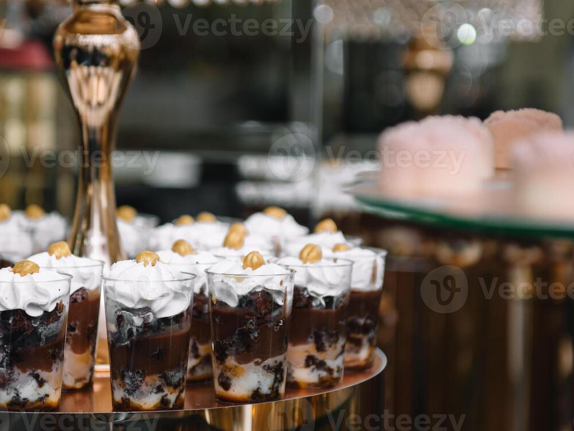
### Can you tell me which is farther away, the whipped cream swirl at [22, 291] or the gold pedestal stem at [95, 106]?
I'd go with the gold pedestal stem.

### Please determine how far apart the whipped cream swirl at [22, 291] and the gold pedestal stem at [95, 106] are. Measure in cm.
That's roughly 18.0 cm.

